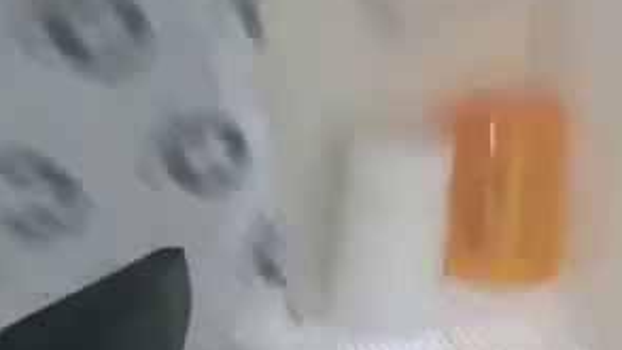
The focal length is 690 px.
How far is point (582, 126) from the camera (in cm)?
24.3
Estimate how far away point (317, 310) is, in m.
0.249
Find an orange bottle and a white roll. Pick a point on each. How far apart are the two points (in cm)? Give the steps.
Orange bottle: pixel (508, 211), depth ~ 23.2 cm
White roll: pixel (393, 206), depth ~ 23.1 cm
Gap in the image plane ~ 3.9 cm
Depth gap = 23.2 - 23.1 = 0.1 cm
Straight-line distance = sqrt(gap in the image plane**2 + depth gap**2) = sqrt(3.9**2 + 0.1**2) = 3.9 cm
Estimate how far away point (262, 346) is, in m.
0.237
